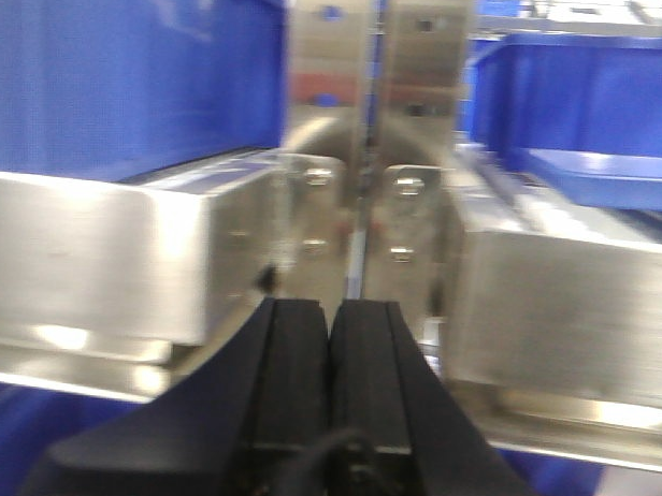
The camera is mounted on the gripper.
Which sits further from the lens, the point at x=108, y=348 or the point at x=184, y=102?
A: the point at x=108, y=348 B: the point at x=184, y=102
B: the point at x=184, y=102

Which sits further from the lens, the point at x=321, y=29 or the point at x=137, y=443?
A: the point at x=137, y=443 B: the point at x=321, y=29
B: the point at x=321, y=29

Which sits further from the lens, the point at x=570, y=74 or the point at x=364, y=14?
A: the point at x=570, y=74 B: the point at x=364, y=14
A: the point at x=570, y=74

